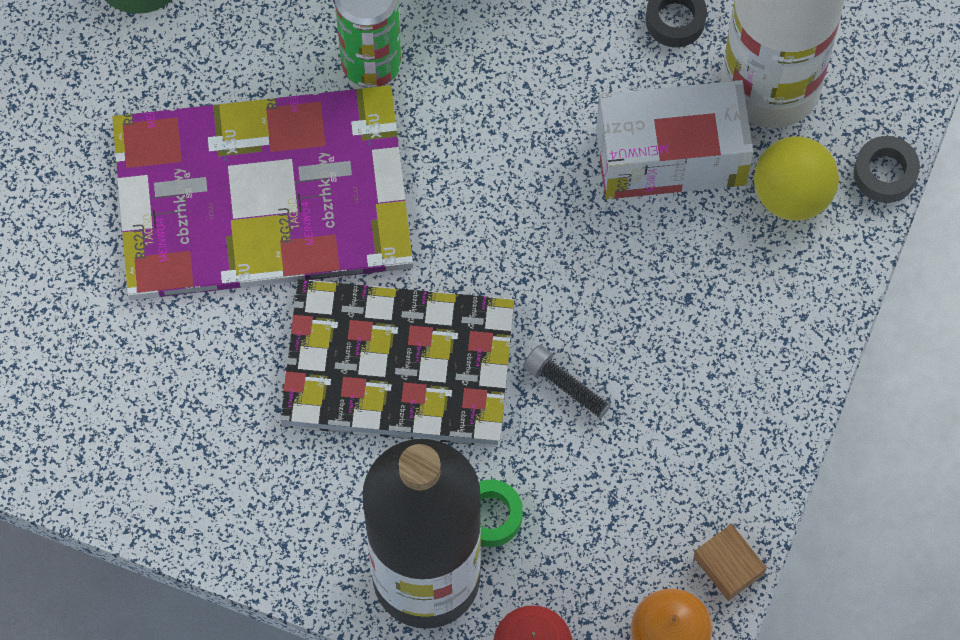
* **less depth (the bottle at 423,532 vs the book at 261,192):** bottle
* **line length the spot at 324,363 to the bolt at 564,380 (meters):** 0.20
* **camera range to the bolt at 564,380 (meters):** 2.50
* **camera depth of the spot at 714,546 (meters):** 2.44
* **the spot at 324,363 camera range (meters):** 2.50
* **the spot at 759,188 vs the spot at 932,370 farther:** spot at 932,370
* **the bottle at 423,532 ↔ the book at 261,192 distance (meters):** 0.46
